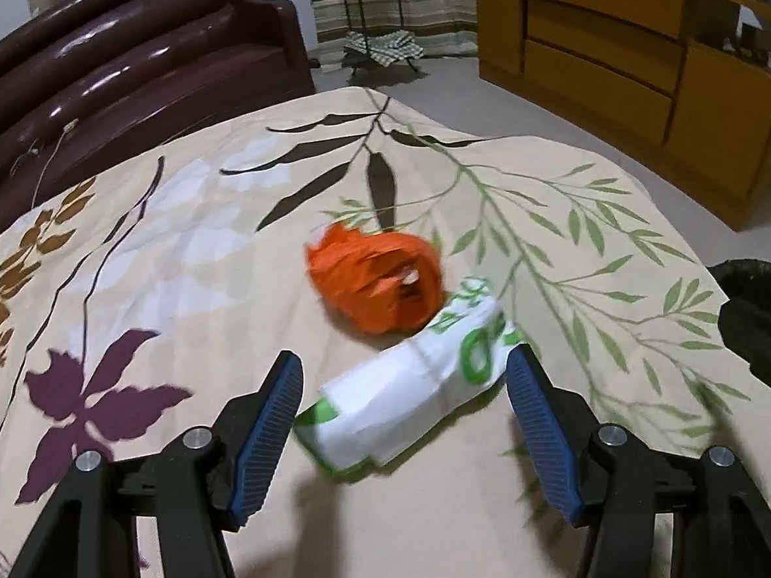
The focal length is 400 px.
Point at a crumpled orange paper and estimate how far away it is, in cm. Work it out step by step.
Location: (375, 286)
Edge pixels: (307, 271), (443, 293)
Span in the image = sqrt((443 - 307)**2 + (293 - 271)**2) = 138 px
Actual span ~ 5.4 cm
Depth = focal length * actual span / span in the image = 400 * 5.4 / 138 = 15.7 cm
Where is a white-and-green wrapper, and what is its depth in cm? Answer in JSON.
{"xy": [418, 394], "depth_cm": 11.9}
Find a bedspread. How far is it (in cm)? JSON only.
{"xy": [188, 237], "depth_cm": 22.3}
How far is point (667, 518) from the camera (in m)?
0.095
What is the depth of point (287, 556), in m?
0.104
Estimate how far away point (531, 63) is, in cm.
144.1
